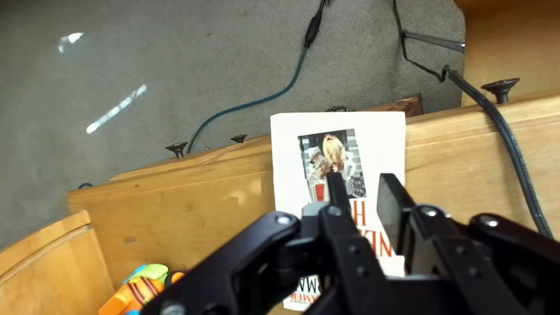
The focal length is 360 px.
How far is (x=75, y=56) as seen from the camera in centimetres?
152.3

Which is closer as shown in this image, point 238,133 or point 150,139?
point 238,133

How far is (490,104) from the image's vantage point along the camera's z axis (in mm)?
254

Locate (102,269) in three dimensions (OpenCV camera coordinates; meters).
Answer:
(-0.223, 0.142, 0.461)

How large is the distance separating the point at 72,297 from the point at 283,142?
0.326m

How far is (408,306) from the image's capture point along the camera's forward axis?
82 millimetres

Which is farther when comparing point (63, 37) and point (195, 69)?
point (63, 37)

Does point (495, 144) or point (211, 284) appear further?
point (495, 144)

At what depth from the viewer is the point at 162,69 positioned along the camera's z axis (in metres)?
1.338

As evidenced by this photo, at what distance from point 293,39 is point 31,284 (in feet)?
2.967

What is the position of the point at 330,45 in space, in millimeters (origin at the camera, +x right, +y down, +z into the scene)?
(148, -326, 1039)

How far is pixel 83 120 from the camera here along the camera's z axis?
1.600 m

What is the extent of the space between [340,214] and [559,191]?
206mm

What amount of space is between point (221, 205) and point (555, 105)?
290mm

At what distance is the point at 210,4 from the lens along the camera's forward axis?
1.185 m

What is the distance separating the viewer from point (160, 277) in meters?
0.395

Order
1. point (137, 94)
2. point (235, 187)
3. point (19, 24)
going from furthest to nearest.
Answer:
point (19, 24) > point (137, 94) > point (235, 187)

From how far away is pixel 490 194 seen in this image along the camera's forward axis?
25.8 centimetres

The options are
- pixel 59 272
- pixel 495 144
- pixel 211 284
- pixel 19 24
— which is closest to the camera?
pixel 211 284

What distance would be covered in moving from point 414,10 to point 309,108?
0.394 m

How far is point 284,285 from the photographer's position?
120mm

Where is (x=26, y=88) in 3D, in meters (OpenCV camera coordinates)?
(-1.176, -0.321, 1.717)

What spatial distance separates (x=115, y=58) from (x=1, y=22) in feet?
2.298
